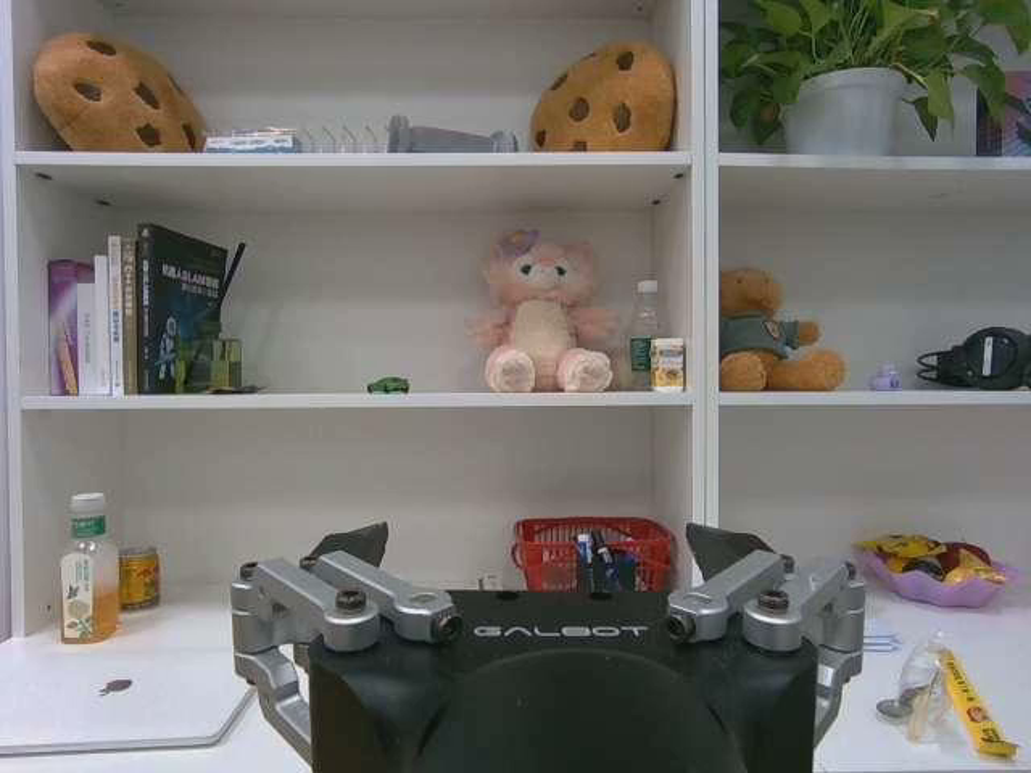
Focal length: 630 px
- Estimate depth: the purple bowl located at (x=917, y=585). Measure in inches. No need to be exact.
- 39 in
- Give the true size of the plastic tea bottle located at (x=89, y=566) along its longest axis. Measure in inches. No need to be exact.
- 8 in
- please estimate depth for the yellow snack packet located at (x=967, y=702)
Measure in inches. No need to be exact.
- 27 in
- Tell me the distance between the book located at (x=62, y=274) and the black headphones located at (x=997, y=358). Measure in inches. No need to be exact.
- 56 in
